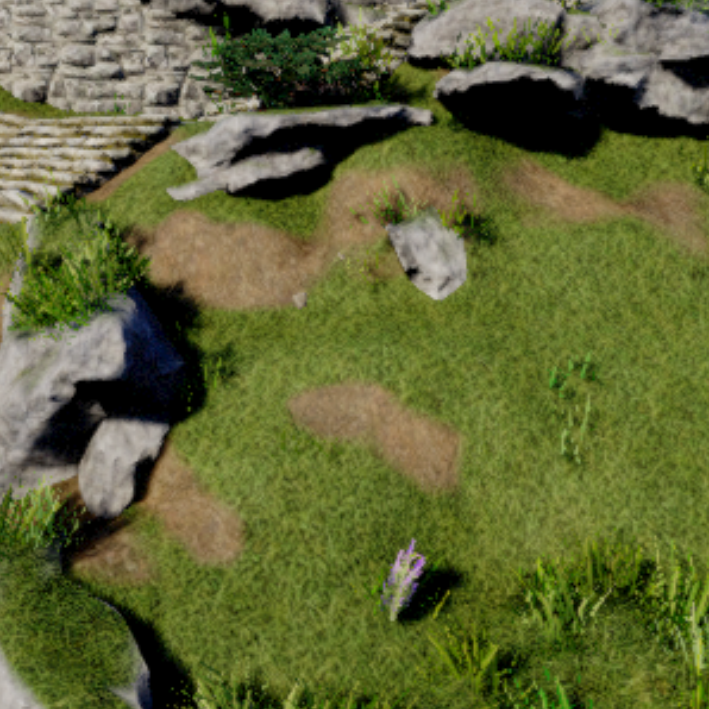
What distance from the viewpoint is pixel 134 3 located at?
15.2 meters

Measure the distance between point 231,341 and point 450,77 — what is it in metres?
4.77

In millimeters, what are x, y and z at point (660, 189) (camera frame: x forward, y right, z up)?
(10905, 4297, 2392)

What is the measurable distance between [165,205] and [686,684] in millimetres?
7876

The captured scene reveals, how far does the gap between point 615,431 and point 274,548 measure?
3894 mm

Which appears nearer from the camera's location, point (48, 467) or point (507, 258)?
point (48, 467)

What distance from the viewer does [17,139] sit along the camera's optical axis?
1309 centimetres

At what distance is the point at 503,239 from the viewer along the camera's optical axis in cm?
1009

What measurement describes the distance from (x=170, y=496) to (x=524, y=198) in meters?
6.20

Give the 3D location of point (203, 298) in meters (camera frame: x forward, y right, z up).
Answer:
(9.51, -1.94, 0.74)

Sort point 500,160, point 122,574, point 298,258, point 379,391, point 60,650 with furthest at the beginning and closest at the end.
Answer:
point 500,160 → point 298,258 → point 379,391 → point 122,574 → point 60,650

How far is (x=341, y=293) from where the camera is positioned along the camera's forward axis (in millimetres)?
9598

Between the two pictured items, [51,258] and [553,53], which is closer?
[51,258]

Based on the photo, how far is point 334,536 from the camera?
7605mm

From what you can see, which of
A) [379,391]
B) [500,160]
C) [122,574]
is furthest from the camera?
[500,160]

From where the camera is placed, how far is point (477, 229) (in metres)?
9.74

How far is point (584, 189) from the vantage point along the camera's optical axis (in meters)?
10.8

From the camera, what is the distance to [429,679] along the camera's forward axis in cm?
689

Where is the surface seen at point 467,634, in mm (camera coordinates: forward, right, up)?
(7359, 1010, -2534)

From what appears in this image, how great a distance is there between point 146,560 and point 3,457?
1811 mm

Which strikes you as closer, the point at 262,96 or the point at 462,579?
the point at 462,579

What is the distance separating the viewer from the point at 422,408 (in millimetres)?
8474

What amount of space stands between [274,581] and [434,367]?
2.96m
